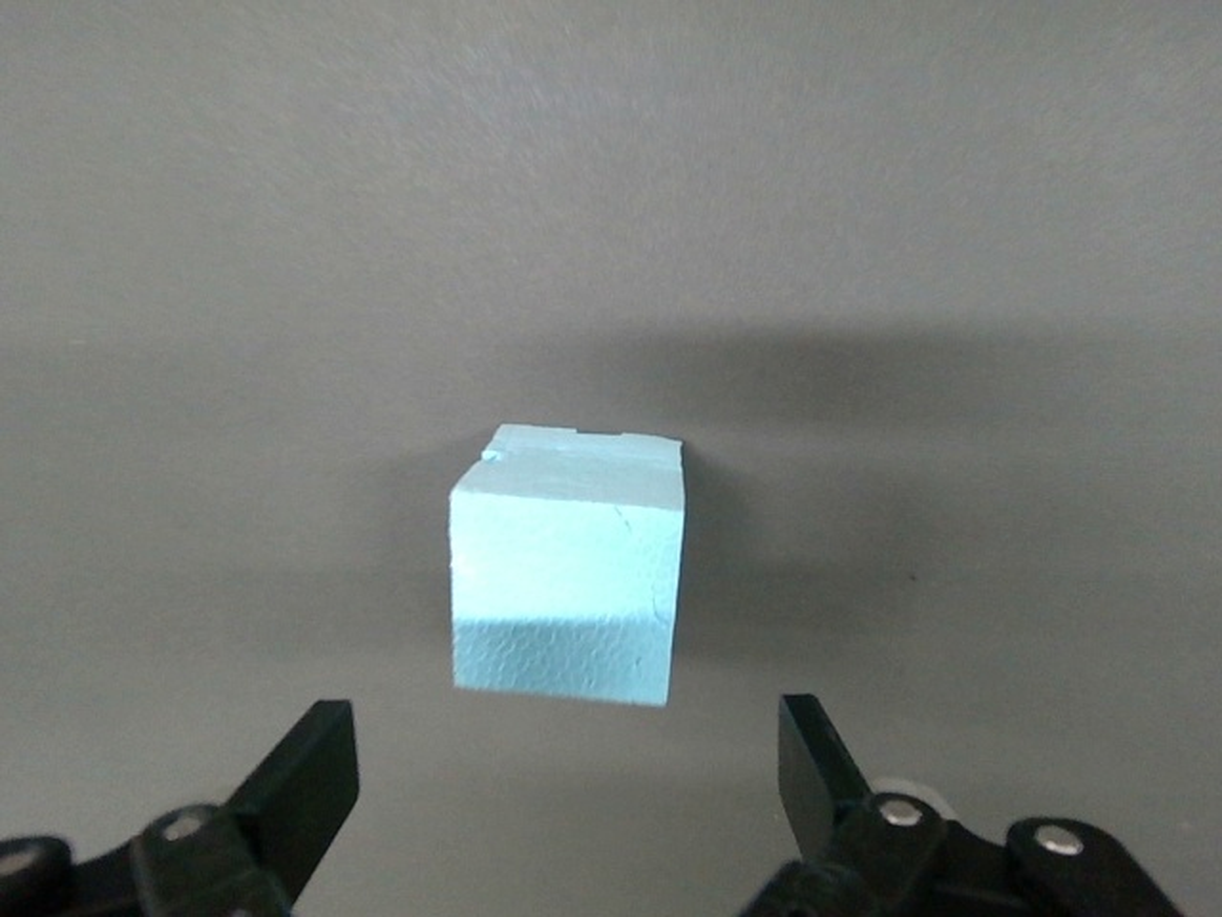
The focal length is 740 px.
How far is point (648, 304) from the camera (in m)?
0.226
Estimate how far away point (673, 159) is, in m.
0.213
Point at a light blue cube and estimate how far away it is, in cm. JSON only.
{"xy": [566, 516], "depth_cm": 17.9}
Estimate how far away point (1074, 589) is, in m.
0.247
